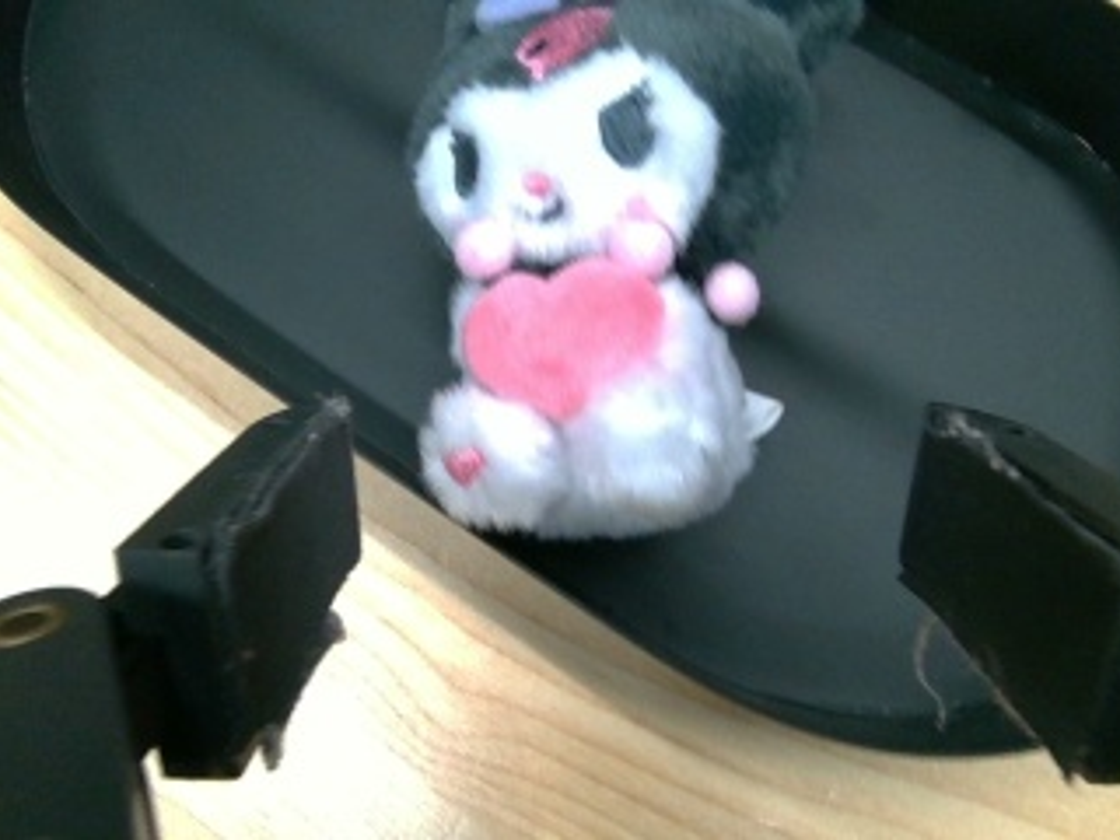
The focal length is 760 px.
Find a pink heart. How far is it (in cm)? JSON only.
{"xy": [558, 334], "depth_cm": 11.6}
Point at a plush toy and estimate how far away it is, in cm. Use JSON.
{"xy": [610, 131], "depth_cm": 11.9}
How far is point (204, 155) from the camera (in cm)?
17.9
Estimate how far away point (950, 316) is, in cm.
16.9
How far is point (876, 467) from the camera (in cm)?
16.3
